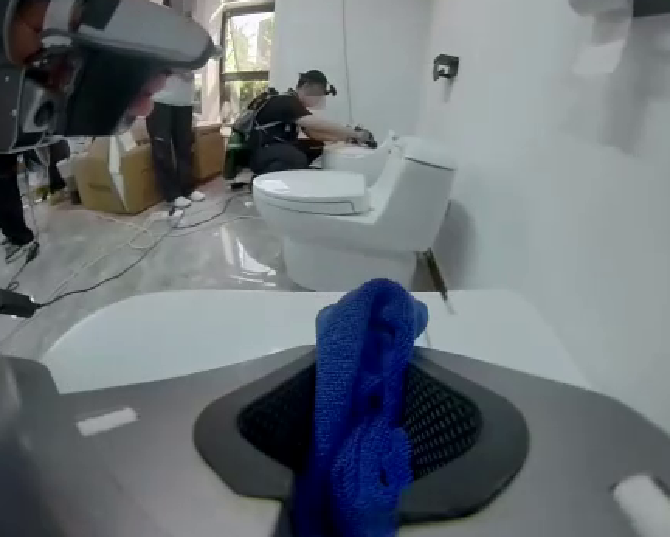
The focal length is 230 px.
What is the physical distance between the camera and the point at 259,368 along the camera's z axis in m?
0.083

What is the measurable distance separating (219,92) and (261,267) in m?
2.855

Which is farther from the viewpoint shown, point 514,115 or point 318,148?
point 318,148

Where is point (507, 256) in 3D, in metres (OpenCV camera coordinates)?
(0.487, -0.018, 0.563)

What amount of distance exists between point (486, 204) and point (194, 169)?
2.308m

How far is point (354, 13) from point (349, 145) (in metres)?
1.492

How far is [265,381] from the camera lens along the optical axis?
0.251ft

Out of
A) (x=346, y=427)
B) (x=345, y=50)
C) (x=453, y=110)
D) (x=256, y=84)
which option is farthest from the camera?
(x=256, y=84)

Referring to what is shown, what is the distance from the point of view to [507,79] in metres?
0.489

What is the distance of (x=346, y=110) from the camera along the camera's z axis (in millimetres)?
2113

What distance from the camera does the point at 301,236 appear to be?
0.898 m

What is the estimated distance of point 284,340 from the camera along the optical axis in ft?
0.924

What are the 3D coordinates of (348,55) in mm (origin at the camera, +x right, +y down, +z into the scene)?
(71, -2113, 1776)

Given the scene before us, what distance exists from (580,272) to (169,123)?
7.131 feet

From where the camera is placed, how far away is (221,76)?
2.362 metres

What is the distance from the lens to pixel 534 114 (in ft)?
1.320

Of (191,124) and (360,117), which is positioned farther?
(360,117)

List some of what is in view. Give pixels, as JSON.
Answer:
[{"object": "blue cloth", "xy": [362, 446]}]
